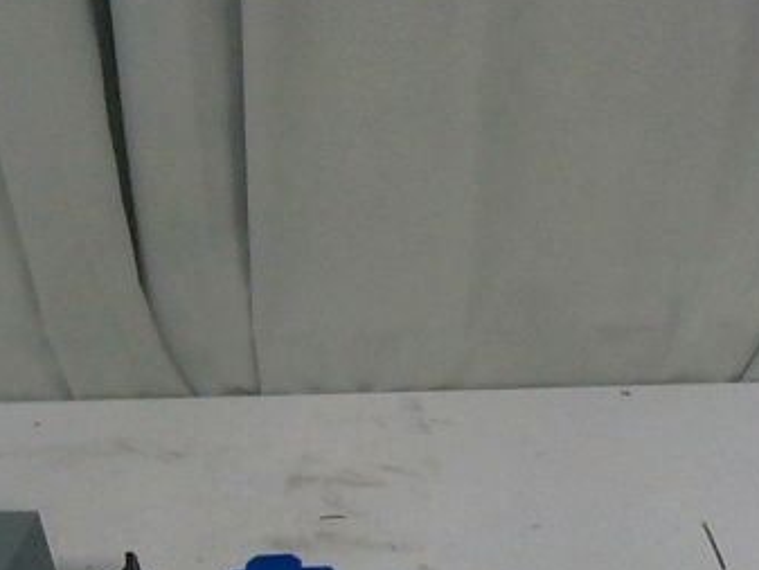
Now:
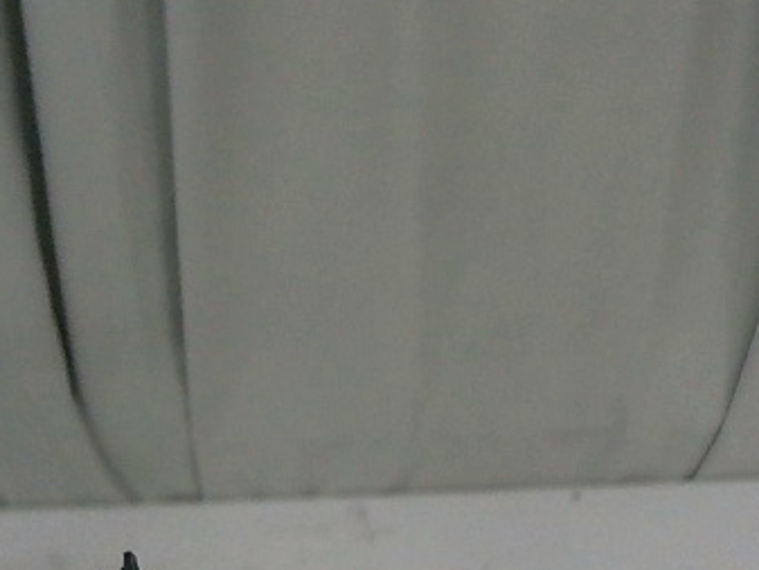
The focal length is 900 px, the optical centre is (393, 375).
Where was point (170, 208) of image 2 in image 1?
[238, 94]
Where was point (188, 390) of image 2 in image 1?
[251, 281]
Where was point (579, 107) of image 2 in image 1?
out of view
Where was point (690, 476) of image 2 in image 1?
[739, 374]
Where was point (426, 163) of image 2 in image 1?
[491, 49]
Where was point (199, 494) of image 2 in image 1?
[257, 387]
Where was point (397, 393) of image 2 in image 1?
[454, 286]
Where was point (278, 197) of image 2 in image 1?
[344, 83]
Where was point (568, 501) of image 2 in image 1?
[618, 398]
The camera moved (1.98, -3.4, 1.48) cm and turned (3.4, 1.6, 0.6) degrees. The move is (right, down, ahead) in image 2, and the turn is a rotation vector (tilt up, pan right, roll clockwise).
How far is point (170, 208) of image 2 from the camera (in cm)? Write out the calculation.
In image 1: (238, 94)
Lens distortion: small
Without the rotation = (238, 94) rotated by (-3.4, -1.6, -0.6) degrees = (212, 152)
Disparity in y = 152 - 208 = -56 px
Pixels from centre = 152 - 375 = -223 px
Depth = (focal length · move down - pixels from centre · move ahead) / disparity = (900 · (-3.4) - (-223) · 1.48) / (-56) = (-3060 - (-330.04)) / (-56) = -2729.96 / (-56) = 48.7 cm
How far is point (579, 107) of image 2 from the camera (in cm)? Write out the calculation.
In image 1: out of view, so can't triangulate
Estimated depth ≈ 46.4 cm
